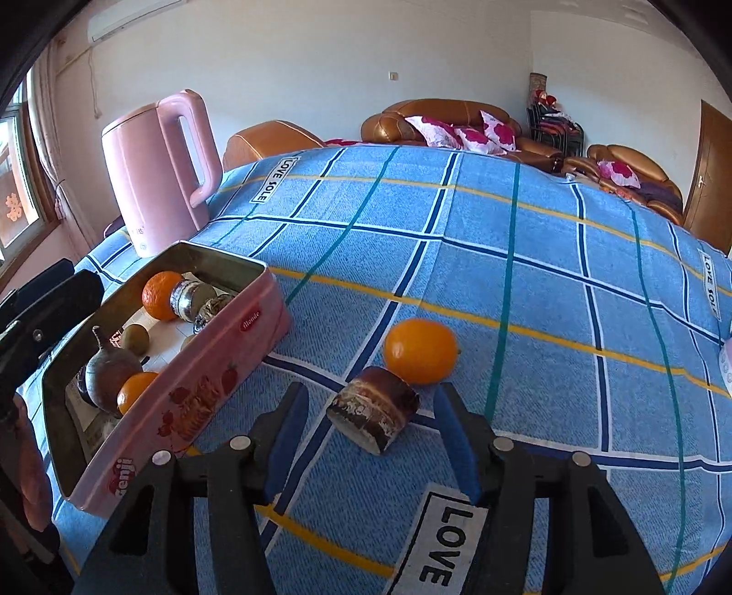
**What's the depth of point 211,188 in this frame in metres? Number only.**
0.301

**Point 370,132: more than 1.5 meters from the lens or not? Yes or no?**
Yes

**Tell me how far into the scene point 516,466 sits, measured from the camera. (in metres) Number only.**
0.062

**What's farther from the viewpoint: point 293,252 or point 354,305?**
point 293,252

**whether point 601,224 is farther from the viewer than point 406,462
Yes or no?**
Yes

